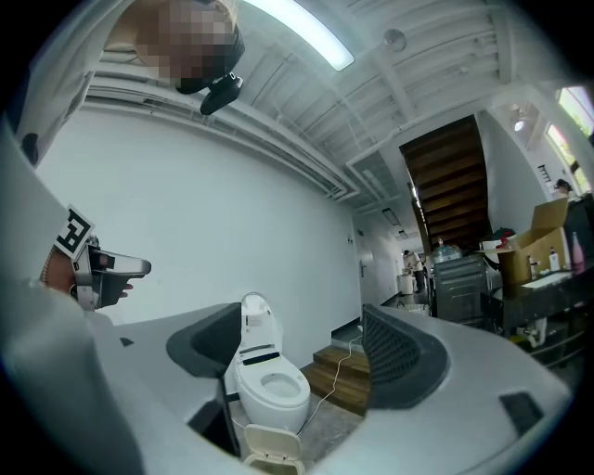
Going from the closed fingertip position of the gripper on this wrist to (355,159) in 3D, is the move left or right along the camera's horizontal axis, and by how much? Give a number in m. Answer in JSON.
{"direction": "right", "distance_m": 0.742}

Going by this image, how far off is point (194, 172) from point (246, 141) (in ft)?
2.025

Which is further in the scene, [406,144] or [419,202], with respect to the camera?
[419,202]

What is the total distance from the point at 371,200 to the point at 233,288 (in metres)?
2.896

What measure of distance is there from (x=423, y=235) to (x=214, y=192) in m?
3.485

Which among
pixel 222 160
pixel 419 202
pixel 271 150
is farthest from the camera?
pixel 419 202

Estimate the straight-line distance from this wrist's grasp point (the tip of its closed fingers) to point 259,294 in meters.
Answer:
1.118

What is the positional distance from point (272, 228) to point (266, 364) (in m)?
1.166

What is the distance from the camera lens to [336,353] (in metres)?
1.278

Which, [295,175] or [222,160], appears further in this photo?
[295,175]

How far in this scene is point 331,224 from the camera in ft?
7.051

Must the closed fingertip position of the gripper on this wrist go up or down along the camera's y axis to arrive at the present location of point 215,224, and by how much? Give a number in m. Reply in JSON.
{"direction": "up", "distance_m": 0.148}

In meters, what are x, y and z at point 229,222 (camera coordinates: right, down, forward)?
(-0.590, -0.124, 1.125)

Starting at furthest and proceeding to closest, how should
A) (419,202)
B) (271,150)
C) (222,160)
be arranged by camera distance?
(419,202)
(271,150)
(222,160)

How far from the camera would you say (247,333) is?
887mm

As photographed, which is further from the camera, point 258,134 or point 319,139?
point 319,139

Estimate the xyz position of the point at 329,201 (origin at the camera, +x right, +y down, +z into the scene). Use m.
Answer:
(0.534, -0.591, 2.297)

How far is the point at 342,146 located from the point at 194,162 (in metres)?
1.790

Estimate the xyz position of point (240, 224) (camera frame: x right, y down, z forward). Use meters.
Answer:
(-0.514, -0.112, 1.192)

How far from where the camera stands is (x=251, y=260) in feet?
3.871

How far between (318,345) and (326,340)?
13.8cm

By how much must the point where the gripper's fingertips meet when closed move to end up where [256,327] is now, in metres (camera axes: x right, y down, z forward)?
(-0.318, 0.651, 0.845)

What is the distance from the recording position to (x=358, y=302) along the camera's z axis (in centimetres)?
215.5

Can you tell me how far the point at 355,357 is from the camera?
43.89 inches

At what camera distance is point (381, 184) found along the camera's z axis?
2.265 meters

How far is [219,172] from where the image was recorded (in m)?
1.151

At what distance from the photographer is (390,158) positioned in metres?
1.585
